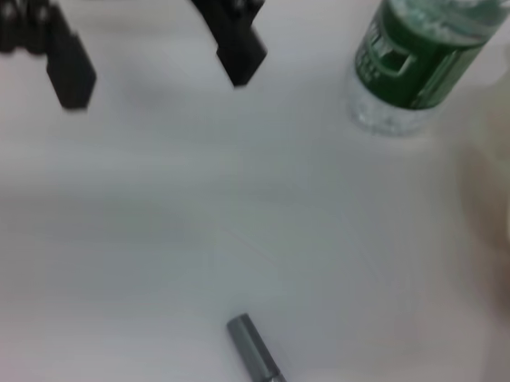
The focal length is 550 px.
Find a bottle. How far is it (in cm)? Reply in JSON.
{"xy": [420, 54], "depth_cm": 28.2}
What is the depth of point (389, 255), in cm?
30.5
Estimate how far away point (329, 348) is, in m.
0.276
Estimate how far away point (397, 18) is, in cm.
27.9
